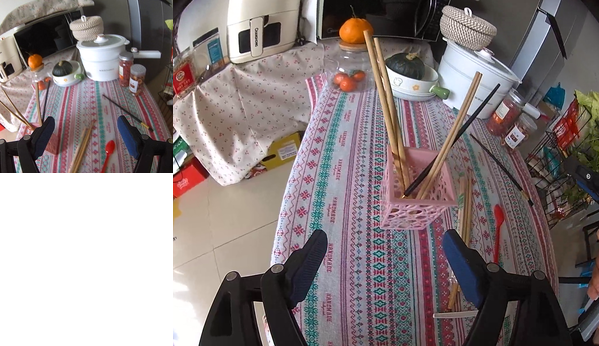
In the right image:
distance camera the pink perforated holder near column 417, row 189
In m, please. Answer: approx. 0.236 metres
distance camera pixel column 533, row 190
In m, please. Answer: approx. 0.363 metres
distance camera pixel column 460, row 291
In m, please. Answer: approx. 0.211 metres
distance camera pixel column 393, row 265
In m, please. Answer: approx. 0.225 metres
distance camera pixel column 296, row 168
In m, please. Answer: approx. 0.283 metres
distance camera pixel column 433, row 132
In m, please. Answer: approx. 0.399 metres
